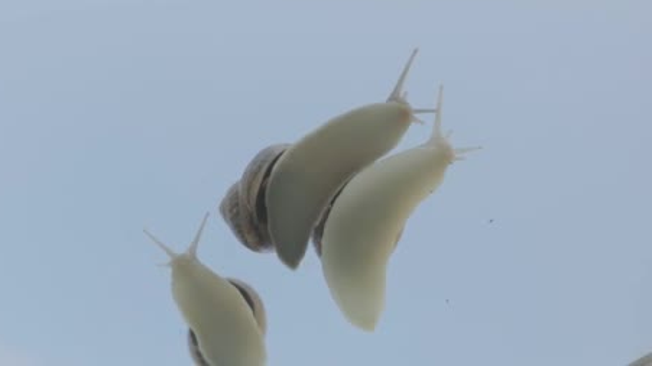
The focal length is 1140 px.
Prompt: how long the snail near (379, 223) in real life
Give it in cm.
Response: The true length of the snail near (379, 223), not its pixel size, is 6.2cm.

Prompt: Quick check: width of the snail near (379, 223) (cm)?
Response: The physical width of the snail near (379, 223) comes out to 1.9cm.

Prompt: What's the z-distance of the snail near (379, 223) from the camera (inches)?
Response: The distance from the camera to the snail near (379, 223) is 11.5in.

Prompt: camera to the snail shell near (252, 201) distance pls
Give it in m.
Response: The camera sees the snail shell near (252, 201) at a depth of 0.310m.

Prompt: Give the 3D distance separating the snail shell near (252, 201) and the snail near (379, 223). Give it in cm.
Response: The estimated distance from the snail near (379, 223) to the snail shell near (252, 201) is 3.7cm.

